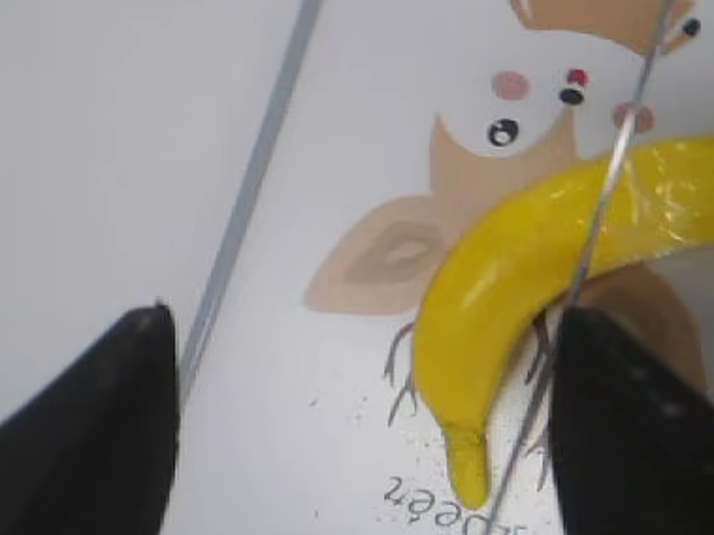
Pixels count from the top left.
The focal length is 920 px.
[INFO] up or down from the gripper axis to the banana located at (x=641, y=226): down
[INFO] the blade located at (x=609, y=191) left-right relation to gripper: right
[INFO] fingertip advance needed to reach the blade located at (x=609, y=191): 16.1cm
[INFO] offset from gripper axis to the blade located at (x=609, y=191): right 7.9cm and down 4.4cm
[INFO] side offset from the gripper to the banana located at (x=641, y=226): right 8.8cm
